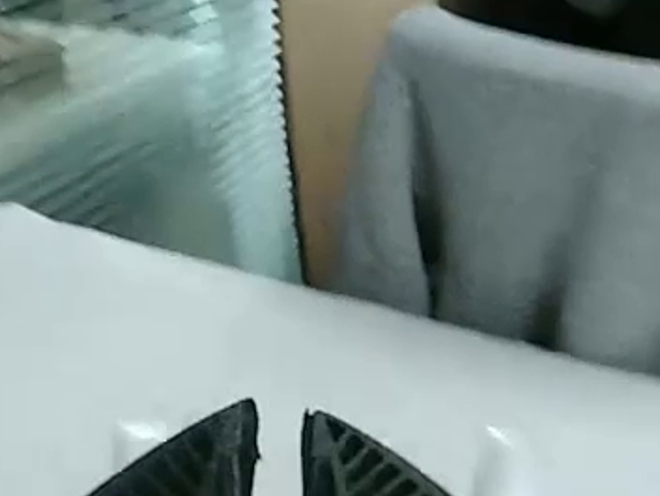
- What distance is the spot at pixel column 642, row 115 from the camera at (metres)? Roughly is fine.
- 0.44 m.
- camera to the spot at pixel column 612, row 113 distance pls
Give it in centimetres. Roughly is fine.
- Depth: 45 cm.
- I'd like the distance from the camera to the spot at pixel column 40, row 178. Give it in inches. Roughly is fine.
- 35 in from the camera.
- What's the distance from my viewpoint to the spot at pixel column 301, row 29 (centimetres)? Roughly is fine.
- That's 98 cm.
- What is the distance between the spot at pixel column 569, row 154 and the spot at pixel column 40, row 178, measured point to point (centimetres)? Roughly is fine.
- About 60 cm, straight-line.
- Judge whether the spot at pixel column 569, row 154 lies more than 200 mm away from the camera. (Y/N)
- Y.
